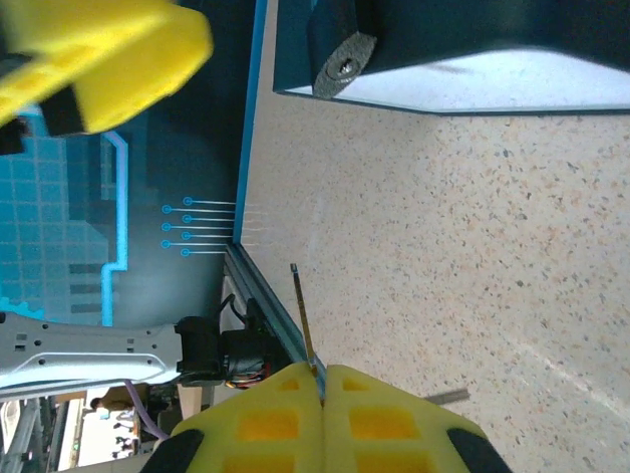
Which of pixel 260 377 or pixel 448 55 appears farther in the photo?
pixel 260 377

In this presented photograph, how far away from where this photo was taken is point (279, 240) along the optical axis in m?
0.562

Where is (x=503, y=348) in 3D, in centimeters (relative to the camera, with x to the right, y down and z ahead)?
(10.9, 6.5, 22.4)

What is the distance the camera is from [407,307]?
0.992 ft

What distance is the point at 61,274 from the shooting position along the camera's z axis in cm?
74.0

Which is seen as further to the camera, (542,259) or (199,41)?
(542,259)

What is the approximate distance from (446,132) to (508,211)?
75 millimetres

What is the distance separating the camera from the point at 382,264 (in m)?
0.332

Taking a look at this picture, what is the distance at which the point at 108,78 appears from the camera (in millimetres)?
153

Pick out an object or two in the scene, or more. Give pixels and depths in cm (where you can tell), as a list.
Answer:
- thin pale-metal key (304,319)
- keyhole (344,65): 12.5 cm

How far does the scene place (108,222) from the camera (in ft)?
2.434

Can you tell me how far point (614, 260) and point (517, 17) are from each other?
5.47 inches

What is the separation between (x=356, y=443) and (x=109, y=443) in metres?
6.823

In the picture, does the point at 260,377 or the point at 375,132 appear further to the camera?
the point at 260,377

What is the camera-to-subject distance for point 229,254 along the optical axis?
82.6 centimetres

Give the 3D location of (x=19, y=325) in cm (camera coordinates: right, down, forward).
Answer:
(-28.1, 8.5, 37.1)

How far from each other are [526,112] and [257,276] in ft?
1.714

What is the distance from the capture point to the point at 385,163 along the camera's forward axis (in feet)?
1.086
